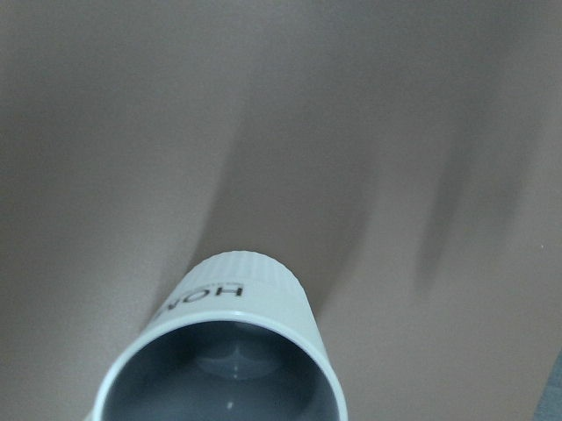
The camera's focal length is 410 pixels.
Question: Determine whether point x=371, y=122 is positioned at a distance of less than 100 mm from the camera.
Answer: no

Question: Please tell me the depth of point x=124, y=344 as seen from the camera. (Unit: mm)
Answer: Approximately 228 mm.

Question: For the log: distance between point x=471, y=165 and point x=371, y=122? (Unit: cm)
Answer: About 6 cm apart.

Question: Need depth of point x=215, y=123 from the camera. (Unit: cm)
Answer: Approximately 21 cm.

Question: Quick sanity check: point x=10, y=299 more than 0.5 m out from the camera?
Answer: no

